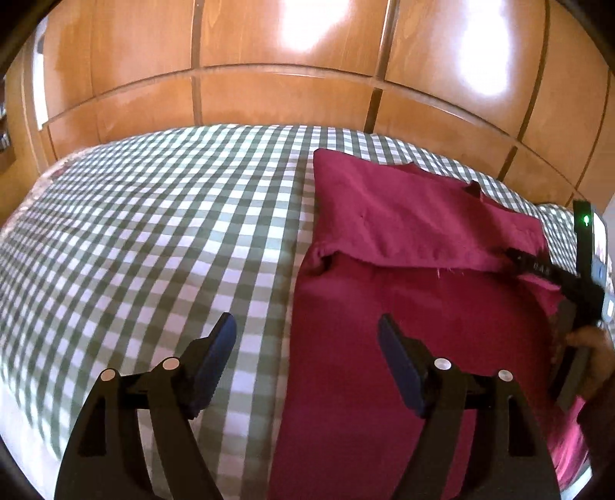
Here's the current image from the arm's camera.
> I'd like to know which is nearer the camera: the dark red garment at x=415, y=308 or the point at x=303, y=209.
dark red garment at x=415, y=308
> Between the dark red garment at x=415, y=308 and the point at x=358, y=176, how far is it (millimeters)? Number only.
169
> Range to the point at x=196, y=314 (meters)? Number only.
0.164
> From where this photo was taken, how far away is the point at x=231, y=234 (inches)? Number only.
9.1
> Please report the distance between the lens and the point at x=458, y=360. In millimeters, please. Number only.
142
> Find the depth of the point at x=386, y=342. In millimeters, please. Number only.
100
